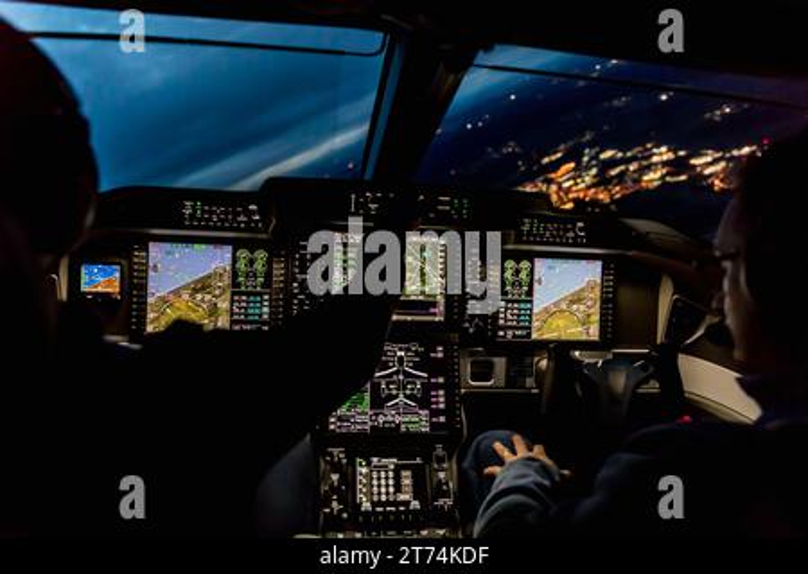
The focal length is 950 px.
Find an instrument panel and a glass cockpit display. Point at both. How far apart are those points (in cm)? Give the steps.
Instrument panel: at (428, 320), depth ~ 185.8 cm
Glass cockpit display: at (401, 395), depth ~ 179.4 cm
Offset across the image ~ 15.0 cm
Depth offset = 185.8 - 179.4 = 6.4 cm
Total distance = sqrt(offset across the image**2 + depth offset**2) = sqrt(15.0**2 + 6.4**2) = 16.3 cm
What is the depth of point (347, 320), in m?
1.09
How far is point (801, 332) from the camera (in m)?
1.02
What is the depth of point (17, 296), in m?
0.91
